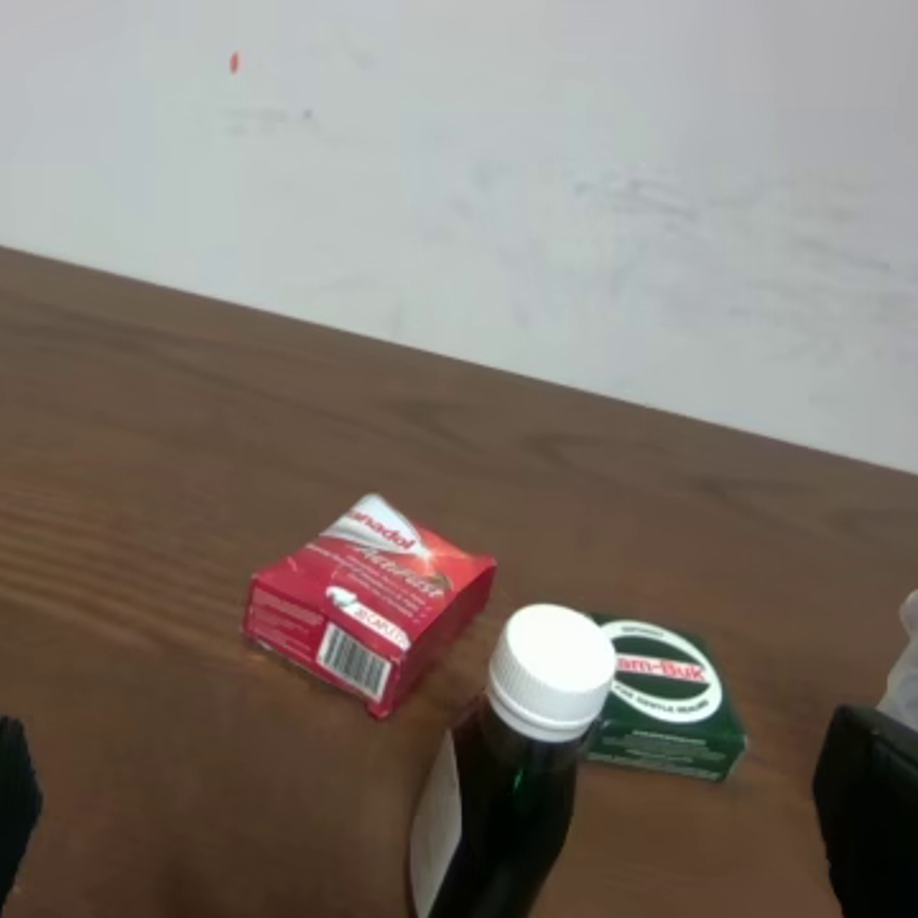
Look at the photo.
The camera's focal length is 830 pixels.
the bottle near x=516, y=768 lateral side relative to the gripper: Right.
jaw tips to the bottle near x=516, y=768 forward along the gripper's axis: 3.3 inches.
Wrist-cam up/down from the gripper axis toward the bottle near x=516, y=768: Down.
